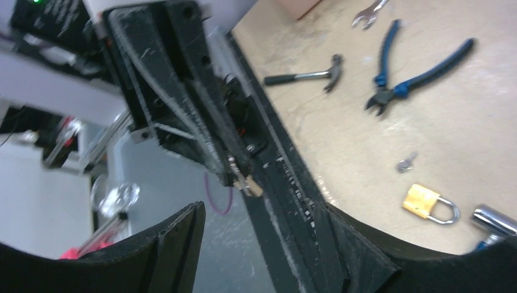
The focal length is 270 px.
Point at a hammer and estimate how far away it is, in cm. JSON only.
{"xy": [333, 73], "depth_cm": 44.6}
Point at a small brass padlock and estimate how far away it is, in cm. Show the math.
Location: (422, 198)
Opposite edges: (426, 219), (438, 193)
Size in pixels = √((438 − 426)² + (219 − 193)²) = 29 px
Actual size ≈ 3.5 cm
Distance = focal length × actual size ÷ size in pixels = 270 × 3.5 ÷ 29 = 32.6 cm
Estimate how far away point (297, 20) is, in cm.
54.2
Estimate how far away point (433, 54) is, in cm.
37.2
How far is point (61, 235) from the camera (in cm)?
195.8
